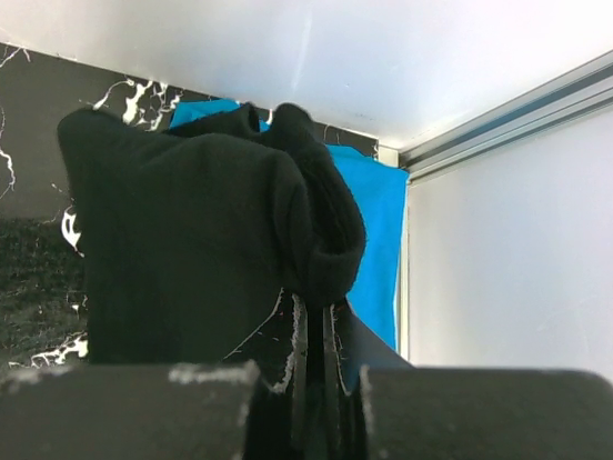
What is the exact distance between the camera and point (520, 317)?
369 millimetres

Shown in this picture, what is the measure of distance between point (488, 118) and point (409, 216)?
0.154m

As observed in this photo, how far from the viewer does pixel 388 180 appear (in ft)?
1.425

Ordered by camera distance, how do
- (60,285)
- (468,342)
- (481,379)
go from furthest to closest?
(468,342) → (60,285) → (481,379)

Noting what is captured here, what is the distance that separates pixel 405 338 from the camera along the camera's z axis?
1.617 ft

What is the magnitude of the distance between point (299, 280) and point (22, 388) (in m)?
0.090

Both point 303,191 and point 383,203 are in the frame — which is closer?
point 303,191

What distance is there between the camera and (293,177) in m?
0.125

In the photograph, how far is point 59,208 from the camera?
1.090ft

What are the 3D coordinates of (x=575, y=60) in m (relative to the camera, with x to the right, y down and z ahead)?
(0.200, -0.126, 0.314)

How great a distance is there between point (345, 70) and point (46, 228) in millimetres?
259

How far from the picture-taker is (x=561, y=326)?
1.098ft

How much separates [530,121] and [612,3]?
0.379ft

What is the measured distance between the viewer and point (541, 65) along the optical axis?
1.055ft

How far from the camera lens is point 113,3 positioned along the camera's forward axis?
28.6 centimetres

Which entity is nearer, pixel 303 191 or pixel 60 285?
pixel 303 191

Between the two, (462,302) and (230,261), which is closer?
(230,261)

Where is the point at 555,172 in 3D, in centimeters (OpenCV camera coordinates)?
(20.7, -4.8, 35.3)

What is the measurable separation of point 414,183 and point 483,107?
136 mm

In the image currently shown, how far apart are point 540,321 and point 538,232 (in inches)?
2.94

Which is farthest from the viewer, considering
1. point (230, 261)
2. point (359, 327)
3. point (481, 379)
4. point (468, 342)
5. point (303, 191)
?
point (468, 342)

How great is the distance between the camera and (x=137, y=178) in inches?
7.53

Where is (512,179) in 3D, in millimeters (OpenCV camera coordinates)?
(189, -46, 391)
